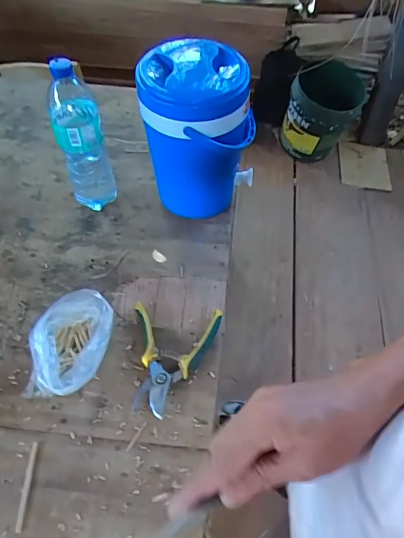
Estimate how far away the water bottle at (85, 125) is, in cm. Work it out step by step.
Opposite edges: (60, 58), (97, 211)
Real size across the view ≈ 26.5 cm
Apparent size = √((97 - 60)² + (211 - 58)²) = 157 px
Focal length ≈ 430 px
Depth = focal length · real size / apparent size = 430 · 26.5 / 157 = 72.6 cm
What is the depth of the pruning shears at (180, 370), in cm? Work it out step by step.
Opposite edges: (137, 302), (137, 408)
Real size across the view ≈ 15.9 cm
Apparent size = 408 - 302 = 106 px
Depth = focal length · real size / apparent size = 430 · 15.9 / 106 = 64.5 cm
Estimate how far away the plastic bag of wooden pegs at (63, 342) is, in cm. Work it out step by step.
Opposite edges: (69, 293), (69, 394)
Real size across the view ≈ 14.8 cm
Apparent size = 394 - 293 = 101 px
Depth = focal length · real size / apparent size = 430 · 14.8 / 101 = 63.0 cm
